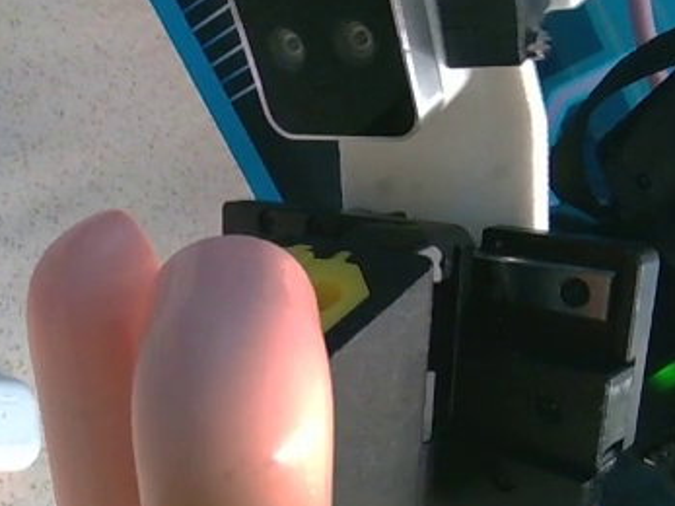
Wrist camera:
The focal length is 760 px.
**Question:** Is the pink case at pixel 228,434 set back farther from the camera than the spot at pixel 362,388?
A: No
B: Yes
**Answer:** A

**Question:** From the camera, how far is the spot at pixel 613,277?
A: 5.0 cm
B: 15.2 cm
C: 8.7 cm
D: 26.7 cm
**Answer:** B

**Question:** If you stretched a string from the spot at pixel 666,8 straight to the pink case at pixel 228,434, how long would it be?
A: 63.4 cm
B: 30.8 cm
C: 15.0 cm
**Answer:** A

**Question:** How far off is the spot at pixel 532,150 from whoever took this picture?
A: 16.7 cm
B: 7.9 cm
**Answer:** A

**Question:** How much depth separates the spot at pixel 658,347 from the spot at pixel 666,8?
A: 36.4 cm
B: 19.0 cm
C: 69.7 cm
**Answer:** A

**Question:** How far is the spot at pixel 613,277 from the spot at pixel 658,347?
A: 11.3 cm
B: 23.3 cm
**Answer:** A

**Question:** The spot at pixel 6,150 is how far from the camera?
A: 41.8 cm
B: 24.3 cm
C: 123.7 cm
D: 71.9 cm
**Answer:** A

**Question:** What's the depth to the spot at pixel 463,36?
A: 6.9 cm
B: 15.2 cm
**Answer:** B

